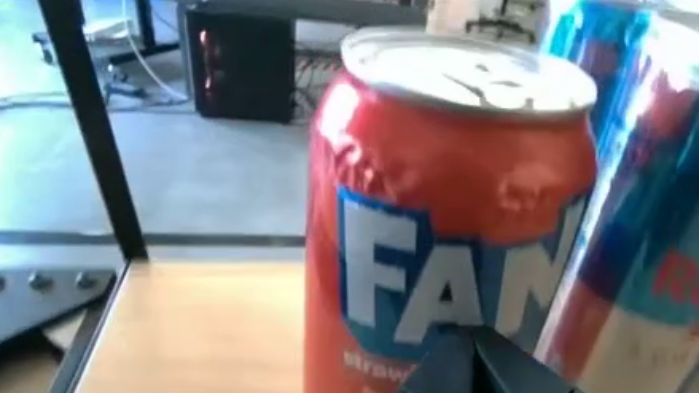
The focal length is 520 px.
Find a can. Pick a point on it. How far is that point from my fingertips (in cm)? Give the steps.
Where the fingertips would meet: pixel (473, 351), depth ≈ 11.0 cm
Can: pixel (451, 150), depth ≈ 9.0 cm
Forward = object depth − fingertip depth = 9.0 − 11.0 = -2.0 cm
Right of the fingertips ≈ -0.6 cm
Down from the fingertips ≈ -3.8 cm
Distance = √(forward² + right² + down²) = √((-2.0)² + (-0.6)² + (-3.8)²) = 4.3 cm
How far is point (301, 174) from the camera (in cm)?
224.3
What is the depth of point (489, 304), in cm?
10.6
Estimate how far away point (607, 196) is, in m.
0.140
